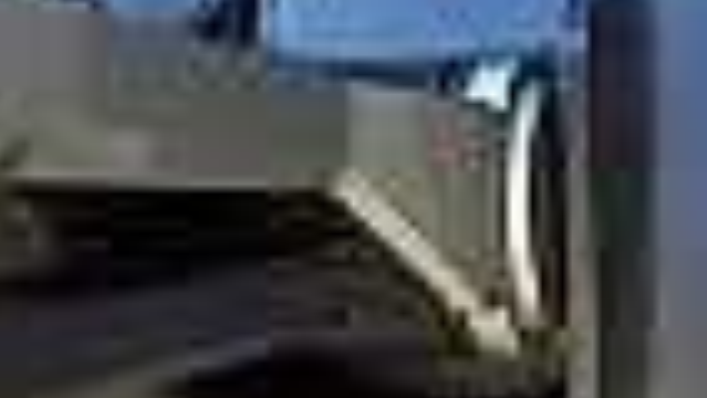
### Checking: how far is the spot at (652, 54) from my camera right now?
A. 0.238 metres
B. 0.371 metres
B

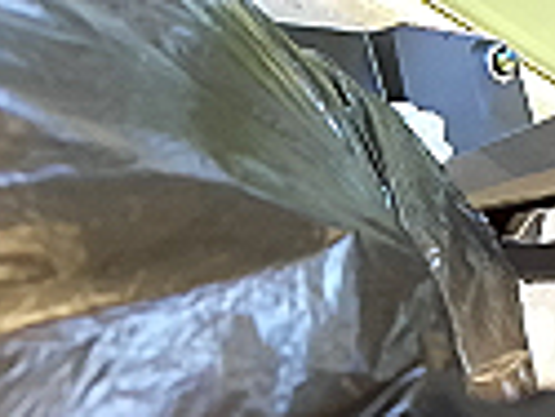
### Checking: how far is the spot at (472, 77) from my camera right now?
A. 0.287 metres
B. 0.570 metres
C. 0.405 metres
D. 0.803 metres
B

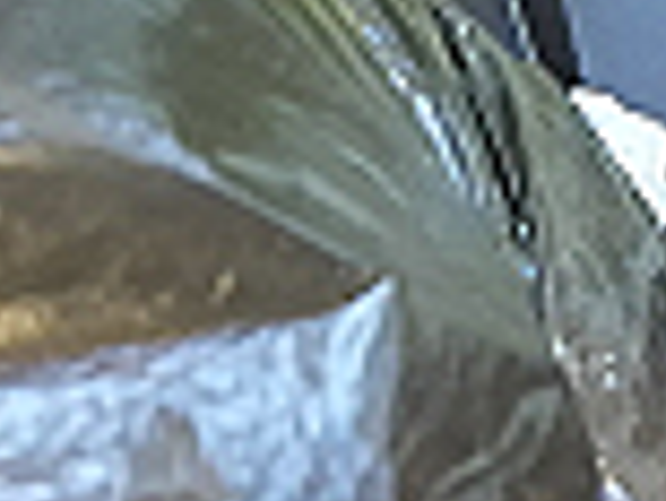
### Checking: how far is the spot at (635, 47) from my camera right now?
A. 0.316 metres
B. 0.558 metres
B

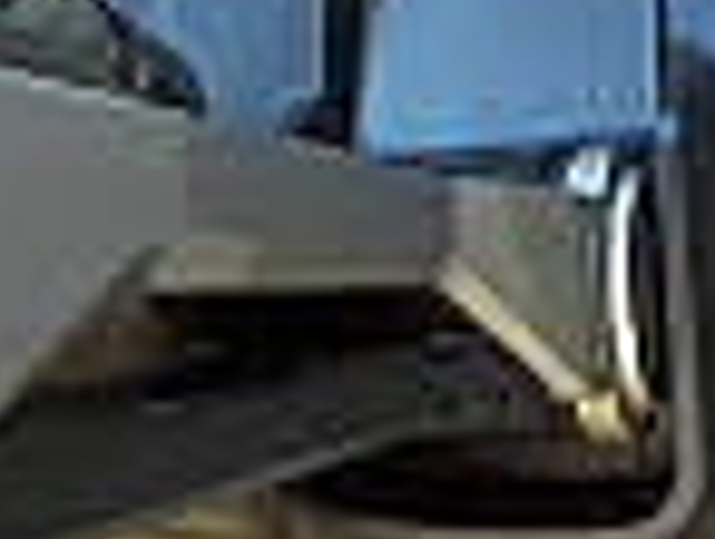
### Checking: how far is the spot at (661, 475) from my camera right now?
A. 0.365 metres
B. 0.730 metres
A

